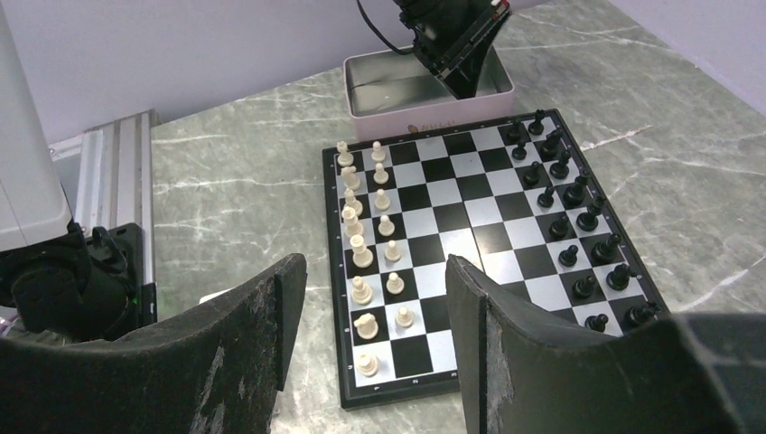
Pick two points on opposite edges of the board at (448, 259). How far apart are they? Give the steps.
Real size ≈ 28.2 cm
Endpoints: (332, 280), (623, 228)
Size in the image = √((623 − 332)² + (280 − 228)²) = 296 px
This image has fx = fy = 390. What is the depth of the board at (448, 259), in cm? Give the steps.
Depth = focal length × real size / size in the image = 390 × 28.2 / 296 = 37.2 cm
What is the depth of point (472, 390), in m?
0.100
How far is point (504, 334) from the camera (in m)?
0.074
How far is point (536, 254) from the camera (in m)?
0.364
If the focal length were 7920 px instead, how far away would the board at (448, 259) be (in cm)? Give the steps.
Depth = focal length × real size / size in the image = 7920 × 28.2 / 296 = 754.5 cm
